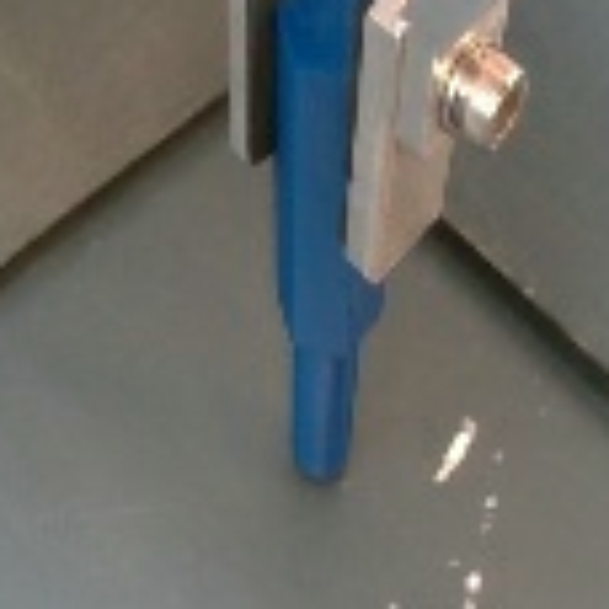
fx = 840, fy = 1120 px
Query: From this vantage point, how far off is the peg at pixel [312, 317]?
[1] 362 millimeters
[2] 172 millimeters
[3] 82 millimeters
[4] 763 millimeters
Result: [2]
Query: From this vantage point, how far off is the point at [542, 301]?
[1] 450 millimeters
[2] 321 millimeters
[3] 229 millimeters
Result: [3]
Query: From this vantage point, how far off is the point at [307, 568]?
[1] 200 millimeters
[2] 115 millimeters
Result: [1]
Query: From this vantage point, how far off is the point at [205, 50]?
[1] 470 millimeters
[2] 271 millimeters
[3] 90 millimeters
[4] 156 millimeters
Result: [2]
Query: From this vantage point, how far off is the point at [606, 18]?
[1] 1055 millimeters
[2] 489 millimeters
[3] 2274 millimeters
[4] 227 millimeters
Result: [4]
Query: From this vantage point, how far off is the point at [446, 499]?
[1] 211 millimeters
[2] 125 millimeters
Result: [1]
